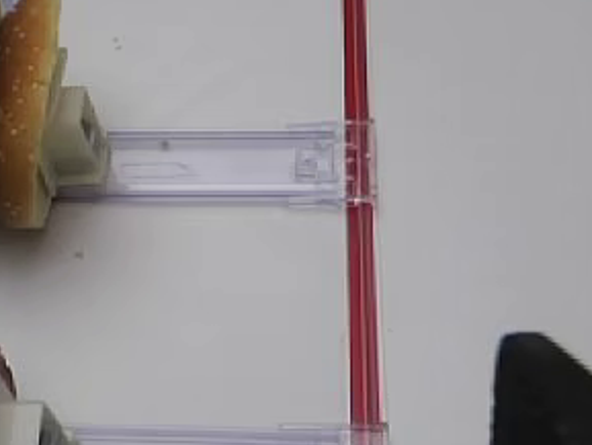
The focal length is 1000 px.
The spot at [152, 204] appears at a camera distance of 40.0 centimetres.
Looking through the camera, the spot at [322, 160] is about 40.9 centimetres away.
Between the spot at [97, 400] and the spot at [318, 132], the greater distance from the camera belongs to the spot at [318, 132].
The picture puts the spot at [320, 95] at a depth of 42.6 centimetres.
Seen from the camera, the spot at [334, 189] lies at a depth of 40.1 centimetres.
The spot at [97, 400] lies at a distance from the spot at [322, 160] of about 13.0 centimetres.
The distance between the lens and the spot at [459, 11] is 44.9 centimetres.
The 3D distance between the spot at [459, 11] and the spot at [320, 95] comes to 7.8 centimetres.
